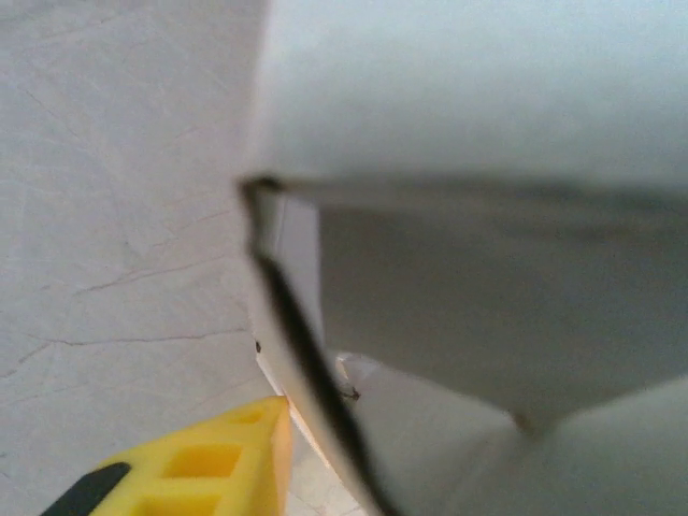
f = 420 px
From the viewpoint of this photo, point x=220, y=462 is 7.2 centimeters away.
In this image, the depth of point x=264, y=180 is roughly 15.5 centimeters.
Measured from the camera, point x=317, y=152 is 14.7 centimeters away.
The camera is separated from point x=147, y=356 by 13.5 centimeters.
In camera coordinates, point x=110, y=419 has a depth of 12.9 centimeters.
